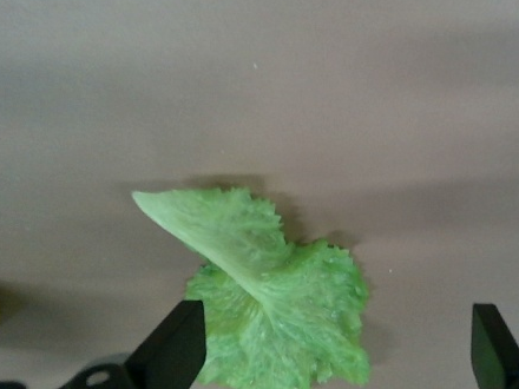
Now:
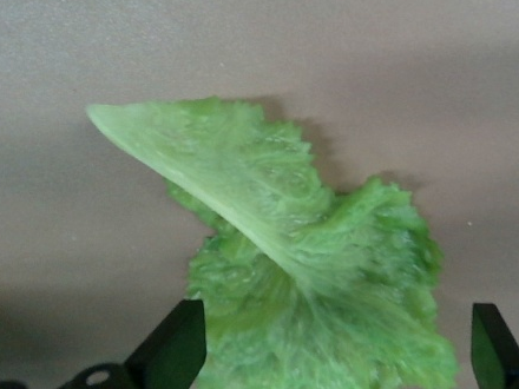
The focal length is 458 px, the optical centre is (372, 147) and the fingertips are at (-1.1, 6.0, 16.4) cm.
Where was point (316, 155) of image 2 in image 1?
[284, 222]
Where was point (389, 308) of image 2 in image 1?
[327, 326]
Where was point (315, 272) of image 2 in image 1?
[276, 300]
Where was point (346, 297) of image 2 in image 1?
[297, 317]
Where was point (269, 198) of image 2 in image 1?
[249, 251]
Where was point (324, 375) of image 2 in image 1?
[277, 367]
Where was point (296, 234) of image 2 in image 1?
[265, 274]
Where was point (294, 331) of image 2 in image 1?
[258, 338]
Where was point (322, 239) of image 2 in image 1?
[283, 280]
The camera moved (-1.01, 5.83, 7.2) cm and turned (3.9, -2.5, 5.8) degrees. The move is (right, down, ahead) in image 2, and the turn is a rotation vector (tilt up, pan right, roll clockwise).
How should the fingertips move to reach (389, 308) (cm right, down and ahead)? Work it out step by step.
Match in image 1: (327, 326)
Lens distortion: small
Corrected for the turn = (327, 326) rotated by (-3.9, 2.5, -5.8) degrees = (366, 365)
Shift in y = 365 - 308 = 57 px
Pixels from centre = 365 - 147 = 218 px
Depth = (focal length × move down - pixels from centre × move ahead) / shift = (458 × 5.83 - 218 × 7.2) / 57 = (2670.14 - 1569.6) / 57 = 1100.54 / 57 = 19.3 cm
Right of the camera = (x - centre x) × depth / focal length = (389 - 372) × 19.3 / 458 = 0.7 cm
Down from the camera = (y - centre y) × depth / focal length = (308 - 147) × 19.3 / 458 = 6.8 cm
From the fingertips = (right, down, depth) - fingertips = (0.7, 6.8, 19.3) - (-1.1, 6.0, 16.4) = (1.8, 0.8, 2.9) cm
Between the fingers? no
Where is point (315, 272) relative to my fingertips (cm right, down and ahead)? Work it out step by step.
Match in image 1: (276, 300)
Lens distortion: small
Corrected for the turn = (276, 300) rotated by (-3.9, 2.5, -5.8) degrees = (312, 342)
Shift in y = 342 - 272 = 70 px
Pixels from centre = 342 - 147 = 195 px
Depth = (focal length × move down - pixels from centre × move ahead) / shift = (458 × 5.83 - 195 × 7.2) / 70 = (2670.14 - 1404) / 70 = 1266.14 / 70 = 18.1 cm
Right of the camera = (x - centre x) × depth / focal length = (315 - 372) × 18.1 / 458 = -2.3 cm
Down from the camera = (y - centre y) × depth / focal length = (272 - 147) × 18.1 / 458 = 4.9 cm
From the fingertips = (right, down, depth) - fingertips = (-2.3, 4.9, 18.1) - (-1.1, 6.0, 16.4) = (-1.2, -1.1, 1.7) cm
Between the fingers? no
